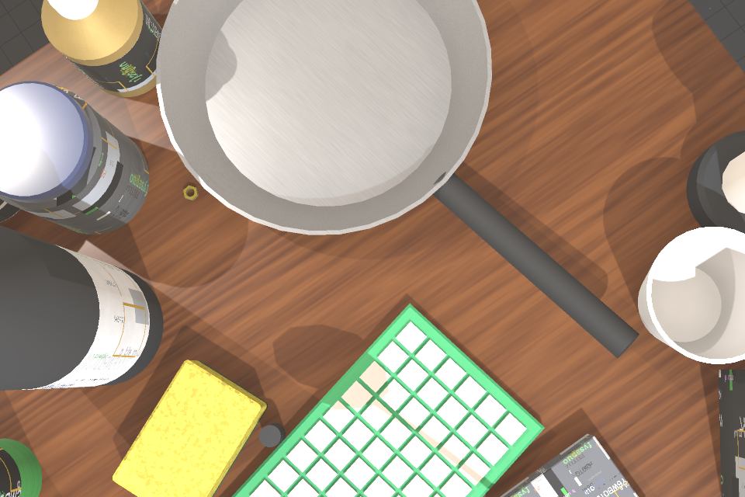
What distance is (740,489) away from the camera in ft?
2.226

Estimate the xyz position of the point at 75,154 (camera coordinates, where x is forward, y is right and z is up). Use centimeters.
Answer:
(62.2, -18.2, 5.7)

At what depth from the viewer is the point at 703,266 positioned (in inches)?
28.72

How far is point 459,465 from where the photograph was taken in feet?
2.352

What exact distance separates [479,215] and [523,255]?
4.1 centimetres

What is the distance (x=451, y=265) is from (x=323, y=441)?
0.157 meters

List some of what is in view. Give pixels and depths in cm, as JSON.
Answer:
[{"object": "jar", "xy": [67, 160], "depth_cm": 62.2}, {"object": "cap", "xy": [272, 435], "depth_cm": 71.1}]

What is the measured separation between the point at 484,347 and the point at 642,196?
16.1 centimetres

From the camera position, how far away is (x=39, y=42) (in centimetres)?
155.1

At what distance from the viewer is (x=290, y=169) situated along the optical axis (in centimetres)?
75.7

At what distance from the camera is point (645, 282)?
0.682m

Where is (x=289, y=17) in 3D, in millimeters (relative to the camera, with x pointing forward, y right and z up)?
(771, -63, 175)

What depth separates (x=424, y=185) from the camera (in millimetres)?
722

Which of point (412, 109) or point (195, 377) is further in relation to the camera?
point (412, 109)

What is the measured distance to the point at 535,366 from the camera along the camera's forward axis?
737mm

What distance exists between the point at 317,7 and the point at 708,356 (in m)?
0.379
